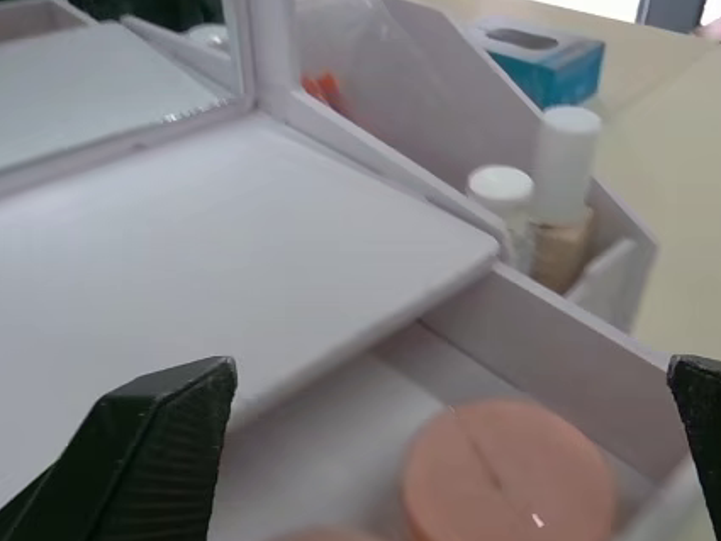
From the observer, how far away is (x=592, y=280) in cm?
27.0

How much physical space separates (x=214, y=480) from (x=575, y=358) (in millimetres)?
129

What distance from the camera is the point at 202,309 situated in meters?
0.175

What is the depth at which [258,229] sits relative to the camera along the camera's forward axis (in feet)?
0.669

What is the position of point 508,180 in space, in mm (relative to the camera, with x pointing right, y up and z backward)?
(52, 32, -237)

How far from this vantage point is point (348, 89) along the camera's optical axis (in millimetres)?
342

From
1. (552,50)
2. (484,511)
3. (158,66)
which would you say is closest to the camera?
(484,511)

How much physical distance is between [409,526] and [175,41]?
0.204 metres

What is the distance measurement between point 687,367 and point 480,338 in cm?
11.9

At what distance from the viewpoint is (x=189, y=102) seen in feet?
0.807

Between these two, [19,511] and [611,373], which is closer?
[19,511]

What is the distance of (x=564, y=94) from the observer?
1.723 feet

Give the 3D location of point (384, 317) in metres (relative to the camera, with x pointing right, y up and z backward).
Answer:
(0.006, -0.012, -0.171)

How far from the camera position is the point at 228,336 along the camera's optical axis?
0.167 metres

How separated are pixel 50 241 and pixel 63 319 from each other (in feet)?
0.122

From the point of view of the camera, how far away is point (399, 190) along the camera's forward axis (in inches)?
8.65

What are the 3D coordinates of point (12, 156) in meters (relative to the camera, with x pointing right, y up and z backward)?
(-0.109, 0.035, -0.214)

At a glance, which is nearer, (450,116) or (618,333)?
(618,333)

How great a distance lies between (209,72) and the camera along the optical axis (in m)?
0.256

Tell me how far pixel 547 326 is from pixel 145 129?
0.149 m

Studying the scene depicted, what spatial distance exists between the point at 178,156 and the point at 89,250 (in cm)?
5.4

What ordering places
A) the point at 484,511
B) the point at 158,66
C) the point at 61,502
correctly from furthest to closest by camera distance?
the point at 158,66 > the point at 484,511 > the point at 61,502

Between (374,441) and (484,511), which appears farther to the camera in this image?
(374,441)
